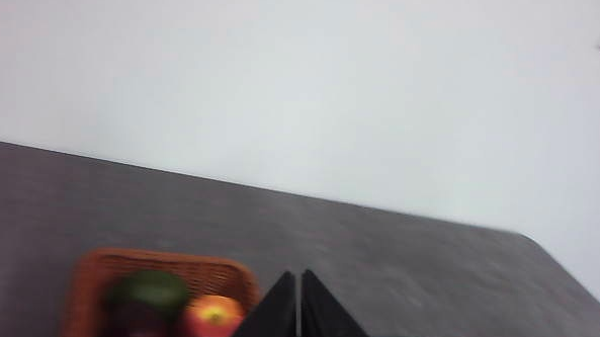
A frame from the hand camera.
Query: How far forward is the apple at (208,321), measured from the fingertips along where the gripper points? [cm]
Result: 26.6 cm
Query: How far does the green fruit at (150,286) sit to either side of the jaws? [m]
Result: 0.153 m left
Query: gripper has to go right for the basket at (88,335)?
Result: No
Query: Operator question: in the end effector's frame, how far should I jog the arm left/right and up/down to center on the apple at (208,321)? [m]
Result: 0.089 m left and 0.220 m down
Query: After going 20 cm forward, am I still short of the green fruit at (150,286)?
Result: Yes
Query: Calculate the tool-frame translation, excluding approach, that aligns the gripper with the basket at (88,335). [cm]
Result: 19.6 cm left and 21.9 cm down
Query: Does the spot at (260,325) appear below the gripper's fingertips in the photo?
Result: Yes
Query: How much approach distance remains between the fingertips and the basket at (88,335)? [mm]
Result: 244 mm
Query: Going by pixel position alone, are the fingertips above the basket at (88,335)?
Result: Yes
